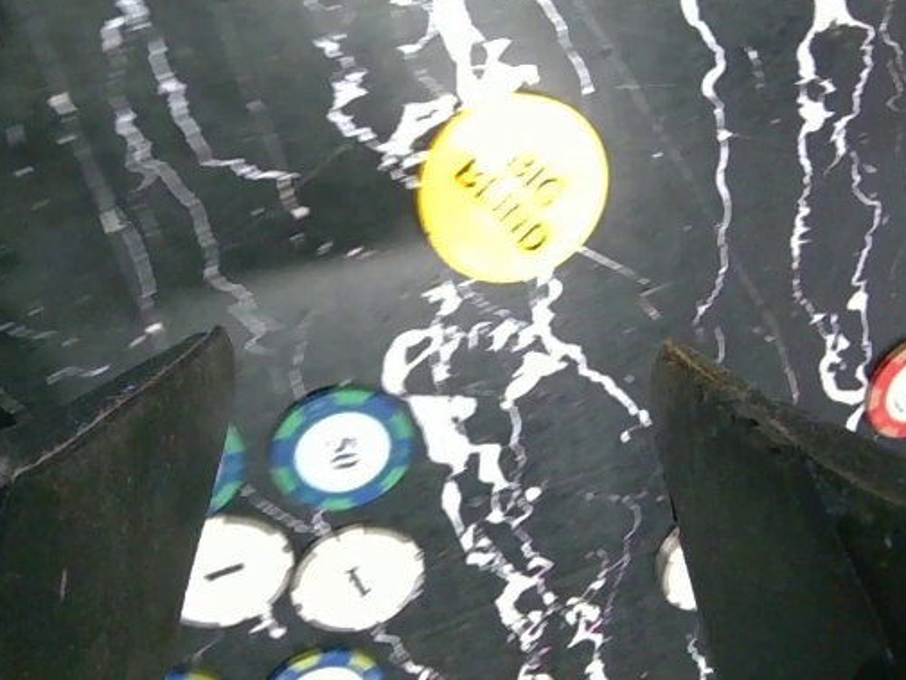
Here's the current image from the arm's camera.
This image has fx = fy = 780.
Q: gap between jaw tips and the yellow button @ (511, 186)? Round it. Don't use digits.
A: seven centimetres
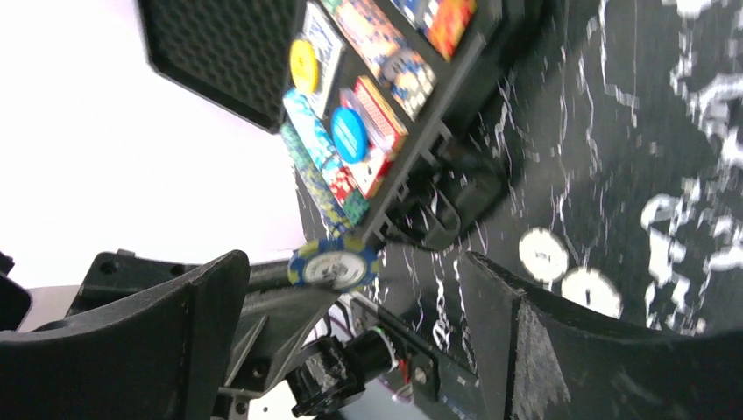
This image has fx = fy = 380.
Q: gap between jaw tips and the yellow button @ (303, 66)? Round it. Don't use digits.
A: twenty-eight centimetres
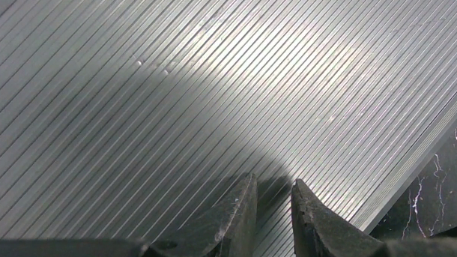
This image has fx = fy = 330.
Q: gap between jaw tips and the ribbed lid @ (189, 74)? Round it. Don't use digits.
A: six centimetres
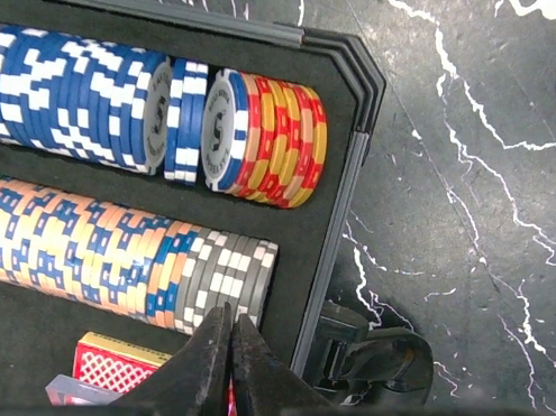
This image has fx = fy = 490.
Q: gap between jaw tips and the red-backed deck @ (111, 364)? Round it. Don't use digits.
A: six centimetres
